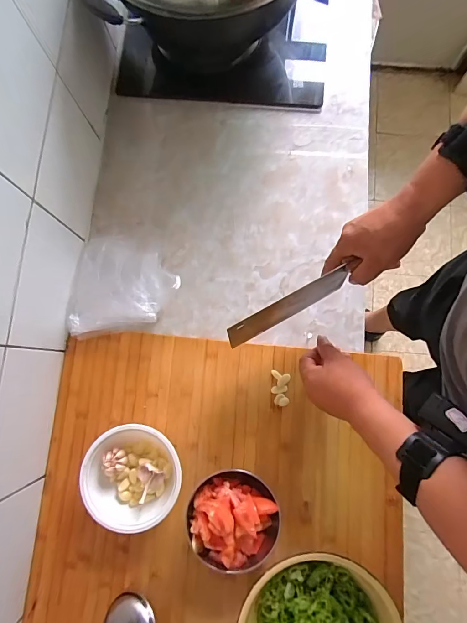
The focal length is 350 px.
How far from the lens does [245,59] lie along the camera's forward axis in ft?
2.329

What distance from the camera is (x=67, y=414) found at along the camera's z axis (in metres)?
0.584

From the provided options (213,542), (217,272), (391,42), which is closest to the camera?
(213,542)

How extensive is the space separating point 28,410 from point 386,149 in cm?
168.7

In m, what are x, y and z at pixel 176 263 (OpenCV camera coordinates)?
(-0.104, -0.088, 0.636)

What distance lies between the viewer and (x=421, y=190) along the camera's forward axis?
0.388 m

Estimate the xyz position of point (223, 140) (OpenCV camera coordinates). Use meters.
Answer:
(-0.019, -0.338, 0.688)

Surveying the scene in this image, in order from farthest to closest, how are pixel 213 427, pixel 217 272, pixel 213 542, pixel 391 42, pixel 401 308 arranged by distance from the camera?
pixel 391 42, pixel 401 308, pixel 217 272, pixel 213 427, pixel 213 542

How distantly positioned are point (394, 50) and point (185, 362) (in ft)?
6.380

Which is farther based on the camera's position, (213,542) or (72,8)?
(72,8)

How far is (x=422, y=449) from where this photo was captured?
1.159 feet

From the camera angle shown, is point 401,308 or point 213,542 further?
point 401,308

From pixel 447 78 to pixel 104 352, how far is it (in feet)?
6.443

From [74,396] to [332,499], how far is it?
46.3 cm

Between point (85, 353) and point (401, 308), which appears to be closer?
point (85, 353)

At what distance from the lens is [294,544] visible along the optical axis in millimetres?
523

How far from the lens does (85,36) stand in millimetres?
641

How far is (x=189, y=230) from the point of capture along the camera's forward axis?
25.46 inches

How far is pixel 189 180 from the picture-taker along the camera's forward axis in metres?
0.669

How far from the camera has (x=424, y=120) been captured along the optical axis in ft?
5.159

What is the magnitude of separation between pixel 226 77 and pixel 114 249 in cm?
46.4

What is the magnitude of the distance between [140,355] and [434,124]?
1.685 metres

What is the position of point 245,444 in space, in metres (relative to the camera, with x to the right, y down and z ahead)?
(0.019, 0.215, 0.562)
